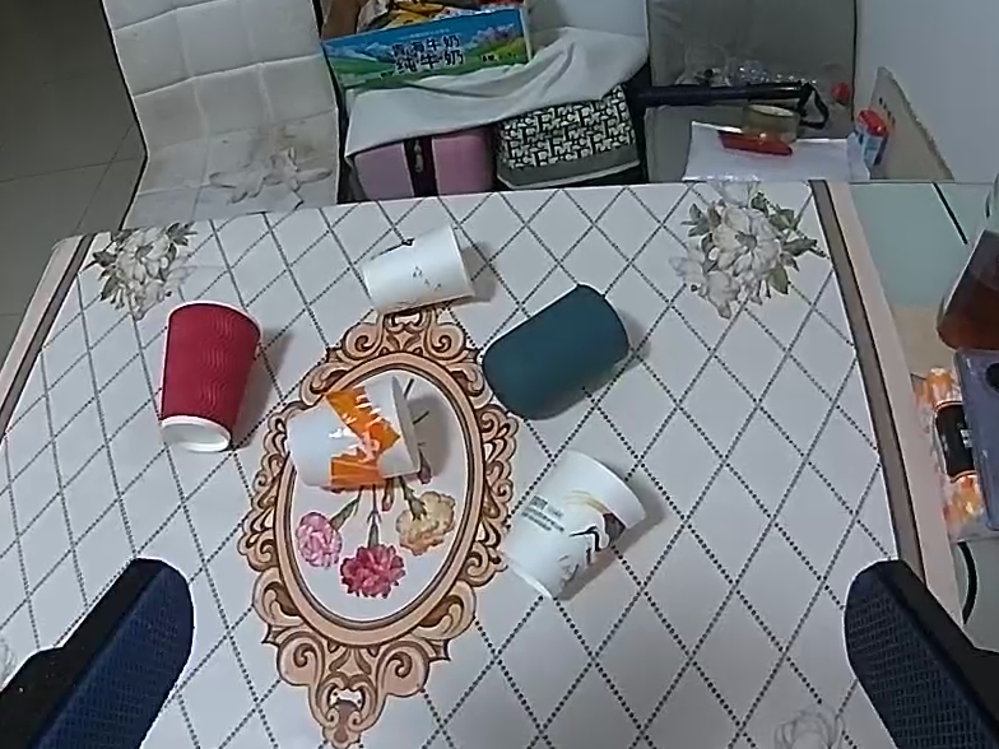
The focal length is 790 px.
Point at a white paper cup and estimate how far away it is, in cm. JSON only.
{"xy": [584, 507], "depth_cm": 52.7}
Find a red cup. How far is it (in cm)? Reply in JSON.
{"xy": [201, 375], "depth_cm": 57.3}
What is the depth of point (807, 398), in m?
0.58
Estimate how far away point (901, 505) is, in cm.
52.8
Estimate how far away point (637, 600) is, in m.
0.50
